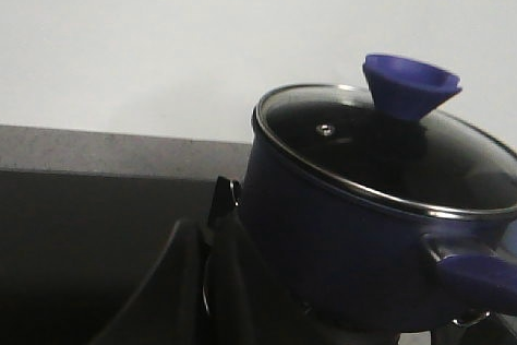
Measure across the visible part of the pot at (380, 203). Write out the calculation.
Actual span ≈ 15.9 cm
Edge pixels: (396, 332), (405, 59)
Span in the image = √((405 − 396)² + (332 − 59)²) = 273 px
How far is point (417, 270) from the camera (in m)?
0.279
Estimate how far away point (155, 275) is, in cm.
8.8
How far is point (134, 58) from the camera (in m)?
0.563
